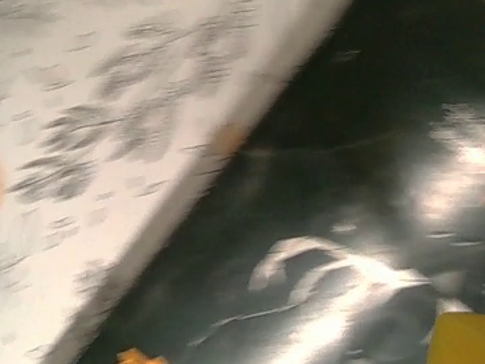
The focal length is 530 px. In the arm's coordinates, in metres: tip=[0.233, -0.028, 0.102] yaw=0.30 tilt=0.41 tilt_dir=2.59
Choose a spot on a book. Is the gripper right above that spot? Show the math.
Book: pixel (409, 186)
Where the gripper would land: (236, 221)
Offset right in the picture ≈ 0.051 m
Offset up in the picture ≈ 0.015 m
Picture right, in the arm's axes = (cos(yaw), sin(yaw)) = (cos(0.30), sin(0.30)) = (0.955, 0.296)
Picture up, in the arm's axes = (-sin(yaw), cos(yaw)) = (-0.296, 0.955)
Move = offset right · picture right + offset up · picture up = 0.051 · (0.955, 0.296) + 0.015 · (-0.296, 0.955) = (0.044, 0.029) m
Target = tip + move = (0.233, -0.028) + (0.044, 0.029) = (0.277, 0.001) m
Length of the move = √(0.044² + 0.029²) = 0.053 m
Lined up (within 0.02 m)? 0.053 ≥ 0.02, so no
